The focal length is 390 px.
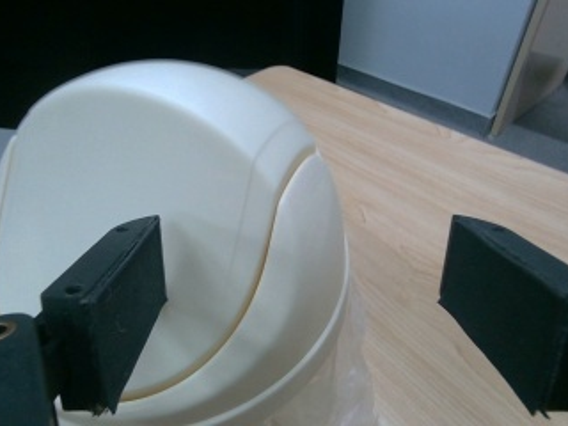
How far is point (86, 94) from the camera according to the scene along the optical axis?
0.108m

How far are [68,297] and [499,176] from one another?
41.0 centimetres

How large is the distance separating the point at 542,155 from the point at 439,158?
124.9 cm

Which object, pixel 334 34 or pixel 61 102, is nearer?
pixel 61 102

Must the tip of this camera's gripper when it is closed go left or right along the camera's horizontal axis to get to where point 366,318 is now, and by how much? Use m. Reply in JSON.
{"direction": "right", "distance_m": 0.053}

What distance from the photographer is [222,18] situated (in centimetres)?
128.6

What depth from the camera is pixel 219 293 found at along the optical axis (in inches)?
4.13

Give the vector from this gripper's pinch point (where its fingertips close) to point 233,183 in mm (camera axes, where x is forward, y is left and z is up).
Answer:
(-11, 18, 14)

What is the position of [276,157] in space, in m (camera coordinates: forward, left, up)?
(0.107, 0.002, 0.015)

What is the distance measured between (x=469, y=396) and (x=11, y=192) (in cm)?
25.7

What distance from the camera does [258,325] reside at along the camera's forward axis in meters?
0.104

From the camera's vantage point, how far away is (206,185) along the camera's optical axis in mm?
103

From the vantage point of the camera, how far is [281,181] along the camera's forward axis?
104 millimetres

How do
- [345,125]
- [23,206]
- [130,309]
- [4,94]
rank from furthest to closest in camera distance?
[4,94] → [345,125] → [23,206] → [130,309]

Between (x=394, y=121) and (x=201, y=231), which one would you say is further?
(x=394, y=121)

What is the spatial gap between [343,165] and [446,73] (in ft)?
4.293

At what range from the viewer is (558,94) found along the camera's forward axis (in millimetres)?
1694

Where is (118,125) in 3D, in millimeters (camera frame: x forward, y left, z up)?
(106, 47, 25)

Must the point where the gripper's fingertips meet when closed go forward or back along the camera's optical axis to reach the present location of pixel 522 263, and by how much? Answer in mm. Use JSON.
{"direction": "back", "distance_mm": 37}

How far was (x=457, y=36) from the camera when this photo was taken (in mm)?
1393

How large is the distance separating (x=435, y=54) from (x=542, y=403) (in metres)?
1.631

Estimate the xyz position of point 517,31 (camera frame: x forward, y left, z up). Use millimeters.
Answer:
(1259, -750, 586)

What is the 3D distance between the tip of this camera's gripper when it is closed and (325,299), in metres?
0.023

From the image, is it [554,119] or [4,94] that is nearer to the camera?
[4,94]

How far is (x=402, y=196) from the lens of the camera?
37.0 centimetres

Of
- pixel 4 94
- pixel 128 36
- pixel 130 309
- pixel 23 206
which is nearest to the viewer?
pixel 130 309
